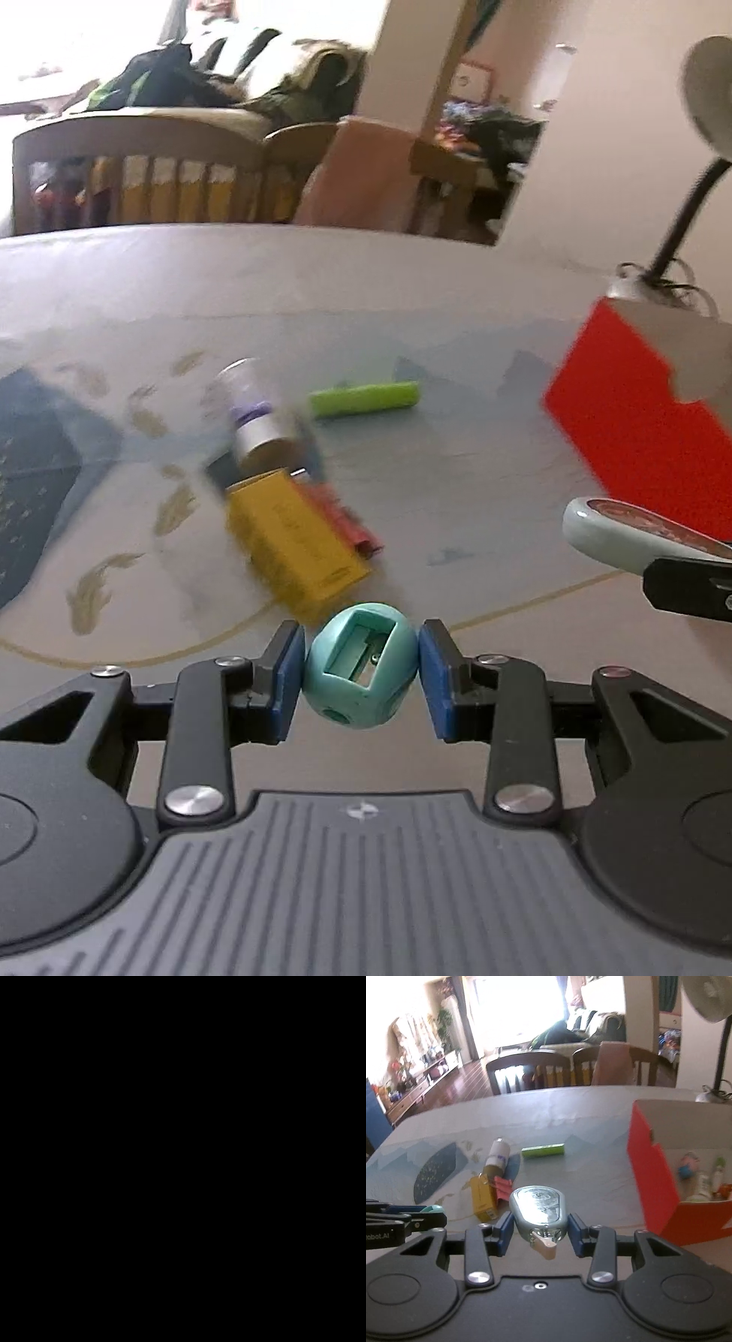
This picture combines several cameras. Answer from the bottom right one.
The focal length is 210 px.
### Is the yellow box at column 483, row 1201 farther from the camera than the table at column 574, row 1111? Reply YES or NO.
NO

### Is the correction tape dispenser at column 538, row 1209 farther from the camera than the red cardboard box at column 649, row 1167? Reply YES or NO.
NO

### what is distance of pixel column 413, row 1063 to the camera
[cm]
257.2 cm

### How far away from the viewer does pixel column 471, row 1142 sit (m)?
0.455 m

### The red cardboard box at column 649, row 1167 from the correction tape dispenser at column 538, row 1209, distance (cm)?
17.9 cm

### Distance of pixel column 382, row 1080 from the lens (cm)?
206.0 cm

